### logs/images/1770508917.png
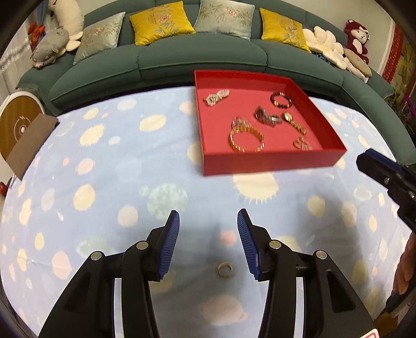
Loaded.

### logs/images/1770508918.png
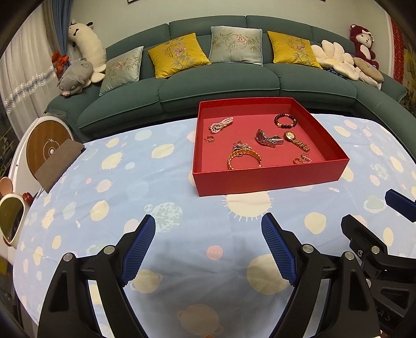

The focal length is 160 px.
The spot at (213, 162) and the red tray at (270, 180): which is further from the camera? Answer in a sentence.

I'd go with the spot at (213, 162).

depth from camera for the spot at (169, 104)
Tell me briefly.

Estimated at 84.4 cm.

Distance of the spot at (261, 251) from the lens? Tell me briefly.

16.6 cm or so.

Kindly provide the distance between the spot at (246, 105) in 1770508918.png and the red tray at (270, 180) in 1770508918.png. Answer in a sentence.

The distance is about 23.7 cm.

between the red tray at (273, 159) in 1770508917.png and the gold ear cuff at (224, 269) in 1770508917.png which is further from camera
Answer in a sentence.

The red tray lies farther out.

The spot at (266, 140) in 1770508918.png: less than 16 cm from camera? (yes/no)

no

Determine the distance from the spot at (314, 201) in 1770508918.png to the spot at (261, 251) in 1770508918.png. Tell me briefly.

11.0 cm or so.

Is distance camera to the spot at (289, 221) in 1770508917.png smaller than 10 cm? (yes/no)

no

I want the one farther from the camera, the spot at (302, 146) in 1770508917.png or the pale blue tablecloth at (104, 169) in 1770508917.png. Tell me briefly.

The spot at (302, 146) in 1770508917.png, I'd say.

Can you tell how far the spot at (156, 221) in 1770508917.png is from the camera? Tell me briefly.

Somewhere near 17.9 cm.

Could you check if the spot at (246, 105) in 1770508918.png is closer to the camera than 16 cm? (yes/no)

no

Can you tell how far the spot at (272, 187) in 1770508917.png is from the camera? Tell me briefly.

Estimated at 20.7 cm.

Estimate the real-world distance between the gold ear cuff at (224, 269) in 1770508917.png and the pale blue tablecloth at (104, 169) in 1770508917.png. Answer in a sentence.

That's roughly 22.1 cm.

